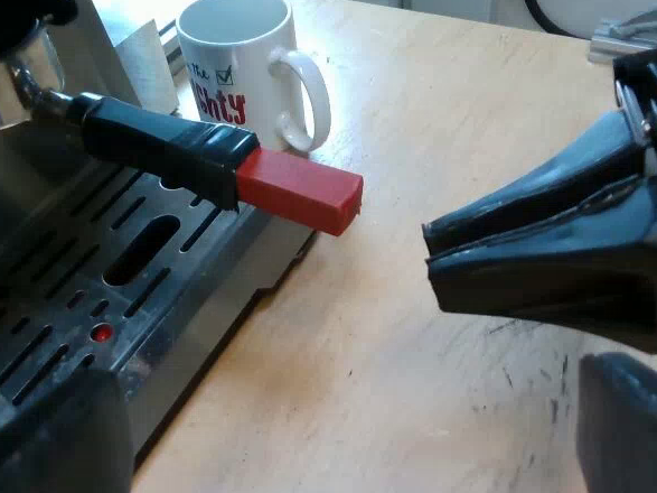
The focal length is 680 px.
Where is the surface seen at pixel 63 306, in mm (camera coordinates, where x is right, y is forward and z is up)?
(-135, 348, -31)

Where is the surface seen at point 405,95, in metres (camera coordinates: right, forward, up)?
(0.063, 0.558, 0.123)

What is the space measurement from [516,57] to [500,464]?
37.6 cm

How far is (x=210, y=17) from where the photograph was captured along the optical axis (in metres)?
0.506

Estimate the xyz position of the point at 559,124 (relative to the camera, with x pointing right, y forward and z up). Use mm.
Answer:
(174, 515, 91)

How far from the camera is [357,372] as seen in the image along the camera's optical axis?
0.373 metres

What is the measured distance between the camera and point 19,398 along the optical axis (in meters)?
0.312

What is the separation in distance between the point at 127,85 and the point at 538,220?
12.38 inches

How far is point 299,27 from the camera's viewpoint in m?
0.651

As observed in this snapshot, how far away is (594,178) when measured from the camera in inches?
8.16

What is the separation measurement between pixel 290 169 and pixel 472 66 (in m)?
0.371

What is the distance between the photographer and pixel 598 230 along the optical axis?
192mm

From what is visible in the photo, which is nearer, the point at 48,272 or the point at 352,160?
the point at 48,272

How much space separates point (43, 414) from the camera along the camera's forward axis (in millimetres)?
96

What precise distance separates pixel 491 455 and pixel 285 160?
7.16 inches

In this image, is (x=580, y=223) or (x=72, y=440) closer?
(x=72, y=440)

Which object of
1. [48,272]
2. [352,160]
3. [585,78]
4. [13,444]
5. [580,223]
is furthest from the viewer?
[585,78]

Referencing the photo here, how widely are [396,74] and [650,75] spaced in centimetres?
37.3

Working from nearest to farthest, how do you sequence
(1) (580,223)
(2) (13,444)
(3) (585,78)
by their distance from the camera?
(2) (13,444)
(1) (580,223)
(3) (585,78)

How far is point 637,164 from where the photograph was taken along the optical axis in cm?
20.1

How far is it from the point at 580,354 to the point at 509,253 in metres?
0.193

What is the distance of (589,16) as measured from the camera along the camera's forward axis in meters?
1.328

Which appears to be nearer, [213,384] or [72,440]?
[72,440]
